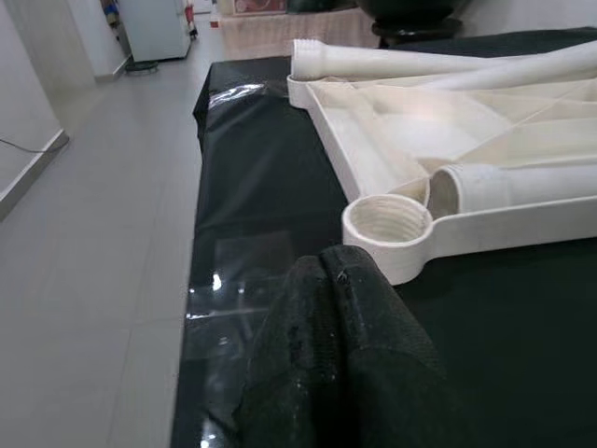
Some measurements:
A string stretched from the spot at (255, 30) to the spot at (408, 287) would measure 1251 millimeters.
In camera coordinates, the spot at (477, 73) has a depth of 466 millimeters.
Looking through the camera, the spot at (255, 30) is about 1263 millimeters away.
From the viewpoint of this photo, the spot at (408, 287) is 248 millimeters away.
Between the spot at (198, 240) and the spot at (237, 334), the one that comes first in depth is the spot at (237, 334).
The camera is separated from the spot at (515, 236) by 268 millimeters.
